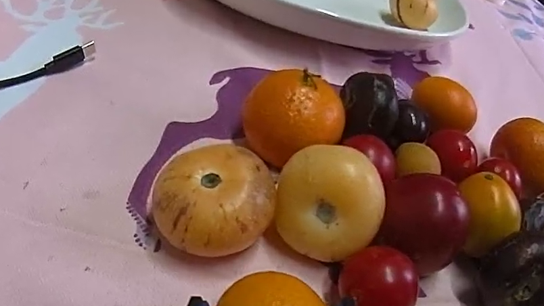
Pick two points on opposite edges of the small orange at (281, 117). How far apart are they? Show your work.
Actual size ≈ 4.4 cm
Endpoints: (245, 133), (338, 94)
Size in pixels = √((338 - 245)² + (133 - 94)²) = 101 px
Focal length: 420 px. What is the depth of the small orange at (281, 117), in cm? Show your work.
Distance = focal length · actual size / size in pixels = 420 · 4.4 / 101 = 18.3 cm
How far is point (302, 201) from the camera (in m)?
0.146
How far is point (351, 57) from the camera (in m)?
0.262
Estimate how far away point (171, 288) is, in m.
0.141
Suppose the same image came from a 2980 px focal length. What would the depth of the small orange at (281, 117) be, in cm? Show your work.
Distance = focal length · actual size / size in pixels = 2980 · 4.4 / 101 = 129.8 cm
